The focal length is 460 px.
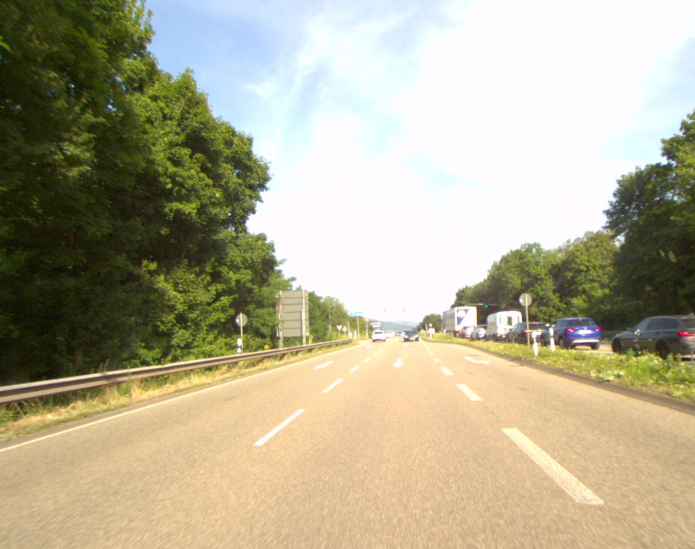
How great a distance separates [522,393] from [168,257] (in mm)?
18731

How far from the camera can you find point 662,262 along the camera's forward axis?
3416 centimetres

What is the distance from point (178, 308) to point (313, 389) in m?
8.59

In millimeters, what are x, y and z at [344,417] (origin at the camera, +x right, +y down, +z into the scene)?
(-13, 2826, 8909)

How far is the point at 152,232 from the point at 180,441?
39.8 ft

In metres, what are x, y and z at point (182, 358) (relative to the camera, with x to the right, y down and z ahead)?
(-6.60, 3.52, 19.60)

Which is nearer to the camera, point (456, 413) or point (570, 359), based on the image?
point (456, 413)

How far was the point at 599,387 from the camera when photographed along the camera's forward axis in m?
10.5

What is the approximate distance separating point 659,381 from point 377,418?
6601 mm

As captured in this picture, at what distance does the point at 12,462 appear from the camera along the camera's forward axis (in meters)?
6.68

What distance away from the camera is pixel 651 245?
34.3 metres

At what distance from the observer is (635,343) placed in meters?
14.8

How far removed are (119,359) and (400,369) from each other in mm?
10210

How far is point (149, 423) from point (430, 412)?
5.55 meters

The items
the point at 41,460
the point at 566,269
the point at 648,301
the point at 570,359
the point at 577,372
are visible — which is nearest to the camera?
the point at 41,460

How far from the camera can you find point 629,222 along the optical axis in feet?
116

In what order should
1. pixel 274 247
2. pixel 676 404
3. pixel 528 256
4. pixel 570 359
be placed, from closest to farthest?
pixel 676 404
pixel 570 359
pixel 274 247
pixel 528 256

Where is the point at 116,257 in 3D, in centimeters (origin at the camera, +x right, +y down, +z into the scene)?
(-755, -43, 1673)

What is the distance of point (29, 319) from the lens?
19.1 metres

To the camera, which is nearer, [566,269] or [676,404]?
[676,404]

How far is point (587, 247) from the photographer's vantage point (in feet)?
216

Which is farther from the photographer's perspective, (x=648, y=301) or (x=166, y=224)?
(x=648, y=301)

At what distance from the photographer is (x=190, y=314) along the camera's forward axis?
802 inches
